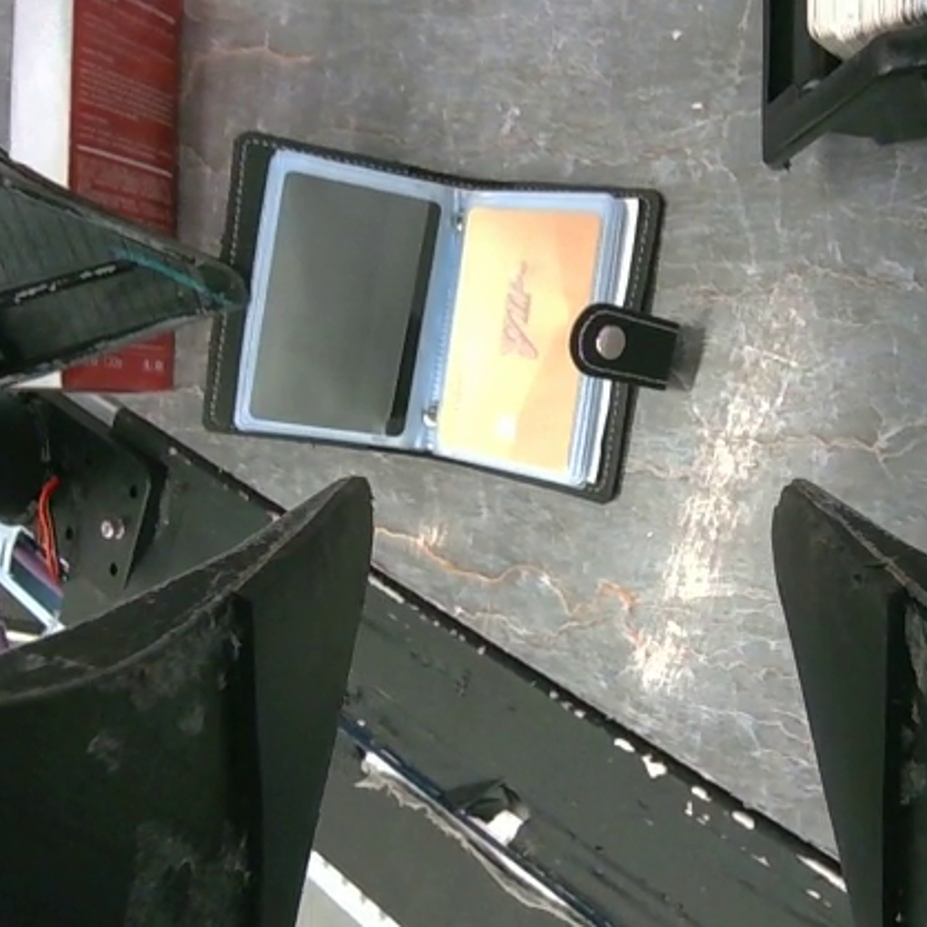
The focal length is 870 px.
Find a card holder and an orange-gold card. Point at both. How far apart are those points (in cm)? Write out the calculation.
Card holder: at (420, 296), depth ≈ 31.0 cm
Orange-gold card: at (528, 260), depth ≈ 29.6 cm
Difference across the image ≈ 4.1 cm
Depth difference = 31.0 - 29.6 = 1.4 cm
Distance = √(difference across the image² + depth difference²) = √(4.1² + 1.4²) = 4.3 cm
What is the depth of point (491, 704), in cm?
31.2
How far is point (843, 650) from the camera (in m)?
0.111
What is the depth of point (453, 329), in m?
0.310
